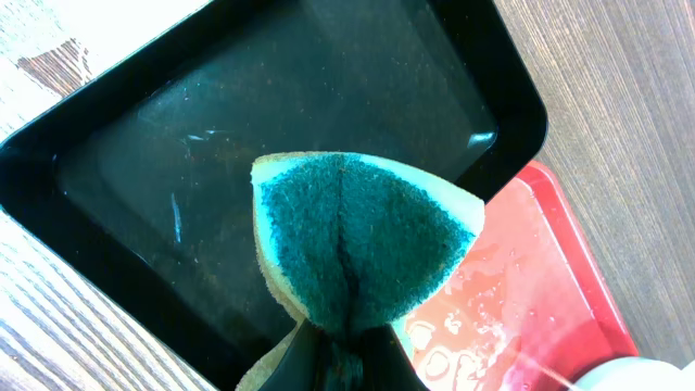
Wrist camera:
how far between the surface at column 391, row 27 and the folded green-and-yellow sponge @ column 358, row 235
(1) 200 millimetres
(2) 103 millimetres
(1)
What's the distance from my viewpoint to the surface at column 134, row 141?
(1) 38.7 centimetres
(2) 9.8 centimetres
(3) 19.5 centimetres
(3)
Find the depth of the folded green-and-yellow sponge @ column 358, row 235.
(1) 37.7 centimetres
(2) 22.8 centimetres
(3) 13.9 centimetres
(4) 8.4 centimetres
(4)
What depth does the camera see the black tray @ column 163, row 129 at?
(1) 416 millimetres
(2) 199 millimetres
(2)
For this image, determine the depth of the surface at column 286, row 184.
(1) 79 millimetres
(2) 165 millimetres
(1)
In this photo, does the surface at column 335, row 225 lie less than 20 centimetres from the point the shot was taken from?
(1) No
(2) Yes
(2)
